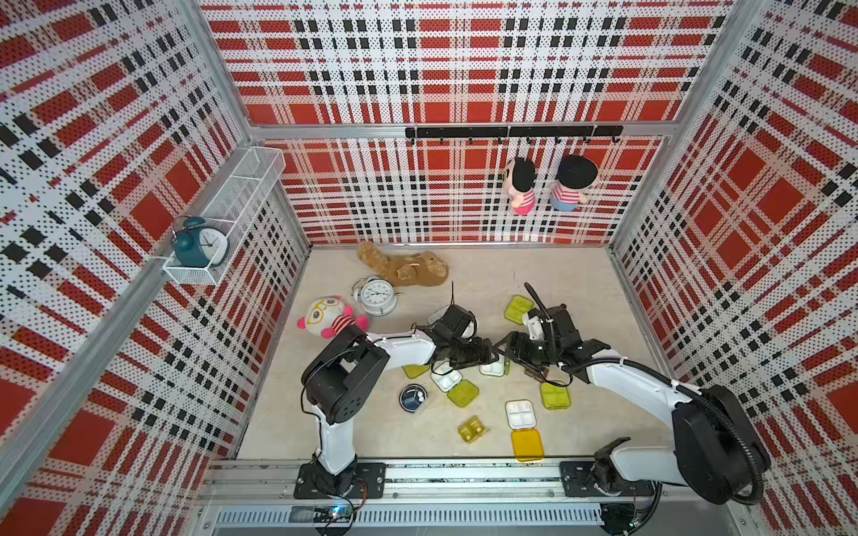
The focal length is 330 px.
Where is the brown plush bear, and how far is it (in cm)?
(426, 269), 103.9 cm
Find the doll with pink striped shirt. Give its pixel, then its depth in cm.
(520, 176), 97.1 cm
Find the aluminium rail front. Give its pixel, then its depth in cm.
(462, 483), 76.2 cm
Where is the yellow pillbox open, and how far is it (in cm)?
(522, 420), 83.5 cm
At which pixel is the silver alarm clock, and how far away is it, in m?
(376, 296), 1.047 m
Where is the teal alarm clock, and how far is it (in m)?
(210, 245), 0.660 m
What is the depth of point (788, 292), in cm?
64.4
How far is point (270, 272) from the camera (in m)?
1.05
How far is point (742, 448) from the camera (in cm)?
39.2
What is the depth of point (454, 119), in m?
0.91
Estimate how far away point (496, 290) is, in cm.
111.2
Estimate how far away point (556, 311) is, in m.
0.69
